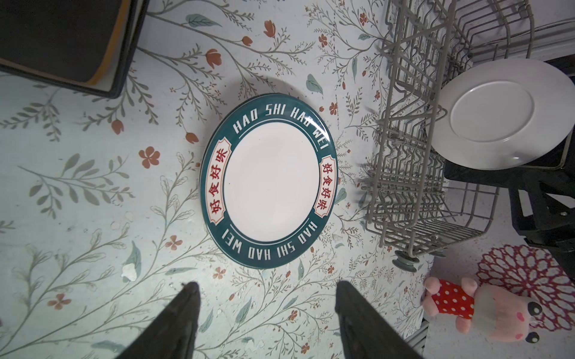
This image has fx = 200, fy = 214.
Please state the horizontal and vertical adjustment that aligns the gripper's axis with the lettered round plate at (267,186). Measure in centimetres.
The sideways and vertical offset from the gripper's axis to the lettered round plate at (267,186) is 0.7 centimetres left and 2.2 centimetres down.
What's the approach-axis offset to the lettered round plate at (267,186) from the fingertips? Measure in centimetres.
The remaining forward travel before the fingers are even with the lettered round plate at (267,186) is 13.5 centimetres.
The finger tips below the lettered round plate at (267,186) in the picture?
Yes.
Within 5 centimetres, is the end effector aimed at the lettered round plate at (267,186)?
yes
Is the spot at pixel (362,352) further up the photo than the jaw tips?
No.
